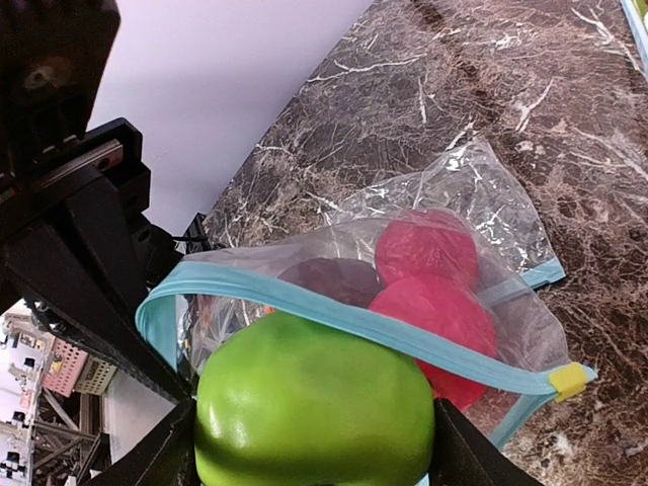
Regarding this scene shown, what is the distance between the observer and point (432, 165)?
1.022 feet

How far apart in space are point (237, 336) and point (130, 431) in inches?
25.53

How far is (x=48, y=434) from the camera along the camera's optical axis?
2.23 metres

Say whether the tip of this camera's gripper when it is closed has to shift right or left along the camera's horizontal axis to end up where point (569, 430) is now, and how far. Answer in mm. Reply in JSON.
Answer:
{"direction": "right", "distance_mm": 148}

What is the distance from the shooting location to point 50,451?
217.1 centimetres

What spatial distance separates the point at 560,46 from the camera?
24.6cm

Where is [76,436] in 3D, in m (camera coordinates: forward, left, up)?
(2.422, 2.281, -1.851)

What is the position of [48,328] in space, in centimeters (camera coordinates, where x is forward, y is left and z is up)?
(11.0, 10.9, -3.5)

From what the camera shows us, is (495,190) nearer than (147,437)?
No

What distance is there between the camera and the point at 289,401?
71 millimetres

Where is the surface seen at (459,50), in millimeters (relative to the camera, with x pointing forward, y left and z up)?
(351, -175, 234)

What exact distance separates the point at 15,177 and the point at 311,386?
11.9 cm

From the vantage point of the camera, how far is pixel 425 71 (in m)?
0.38

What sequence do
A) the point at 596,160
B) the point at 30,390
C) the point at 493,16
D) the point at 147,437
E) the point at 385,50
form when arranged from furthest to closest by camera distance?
the point at 30,390 → the point at 385,50 → the point at 493,16 → the point at 596,160 → the point at 147,437

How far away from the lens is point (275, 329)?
8.6cm

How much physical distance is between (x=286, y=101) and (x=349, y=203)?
390mm

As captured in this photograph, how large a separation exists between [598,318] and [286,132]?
1.751 ft

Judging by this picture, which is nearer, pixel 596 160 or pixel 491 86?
pixel 596 160

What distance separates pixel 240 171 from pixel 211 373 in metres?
0.60

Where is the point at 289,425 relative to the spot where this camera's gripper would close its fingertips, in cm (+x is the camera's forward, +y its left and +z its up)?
(-2.5, 0.6, 1.2)

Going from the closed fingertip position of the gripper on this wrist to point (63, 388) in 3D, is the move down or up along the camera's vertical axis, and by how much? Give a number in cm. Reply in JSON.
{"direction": "down", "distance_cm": 29.1}

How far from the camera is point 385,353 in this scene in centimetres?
8.5

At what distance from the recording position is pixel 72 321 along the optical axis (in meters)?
0.09

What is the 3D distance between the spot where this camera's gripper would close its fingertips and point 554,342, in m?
0.16

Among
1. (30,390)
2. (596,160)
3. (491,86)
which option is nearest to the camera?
(596,160)

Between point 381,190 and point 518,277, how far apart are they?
0.17m
